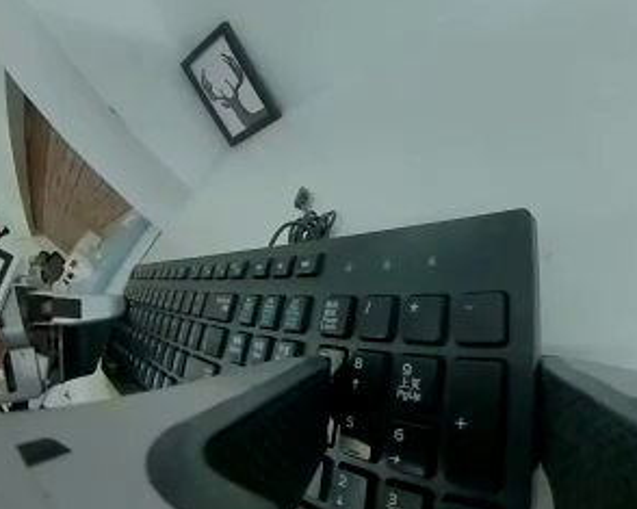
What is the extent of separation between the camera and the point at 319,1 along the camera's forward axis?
41.4cm

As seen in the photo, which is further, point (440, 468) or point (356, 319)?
point (356, 319)

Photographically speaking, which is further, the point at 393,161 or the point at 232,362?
the point at 393,161

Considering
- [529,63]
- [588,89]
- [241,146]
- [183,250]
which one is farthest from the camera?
[241,146]

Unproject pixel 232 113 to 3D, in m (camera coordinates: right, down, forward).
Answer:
(-0.180, -0.267, 0.634)

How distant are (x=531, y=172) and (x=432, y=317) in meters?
0.099

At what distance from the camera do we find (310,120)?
446 mm

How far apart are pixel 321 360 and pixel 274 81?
1.921 ft

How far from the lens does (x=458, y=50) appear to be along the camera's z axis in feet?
0.932

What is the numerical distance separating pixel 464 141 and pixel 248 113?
52.5 centimetres

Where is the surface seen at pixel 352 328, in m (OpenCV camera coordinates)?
(0.012, 0.028, 0.127)

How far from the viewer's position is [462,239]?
0.105m

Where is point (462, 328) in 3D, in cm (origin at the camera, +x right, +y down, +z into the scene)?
(4.5, 2.5, 9.9)

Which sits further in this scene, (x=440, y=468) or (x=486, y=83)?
(x=486, y=83)

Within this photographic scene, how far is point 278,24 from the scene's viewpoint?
48.0cm

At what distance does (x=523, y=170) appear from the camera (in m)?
0.143

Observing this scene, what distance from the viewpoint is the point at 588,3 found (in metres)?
0.177

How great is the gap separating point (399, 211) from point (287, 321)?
0.095 meters

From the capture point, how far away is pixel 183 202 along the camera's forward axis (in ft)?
2.418

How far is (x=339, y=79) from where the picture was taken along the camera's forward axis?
50.8 centimetres

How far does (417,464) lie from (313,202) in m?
0.215

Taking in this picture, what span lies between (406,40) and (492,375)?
0.471m

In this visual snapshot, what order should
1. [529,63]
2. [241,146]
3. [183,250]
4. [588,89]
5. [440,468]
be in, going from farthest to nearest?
[241,146] → [183,250] → [529,63] → [588,89] → [440,468]
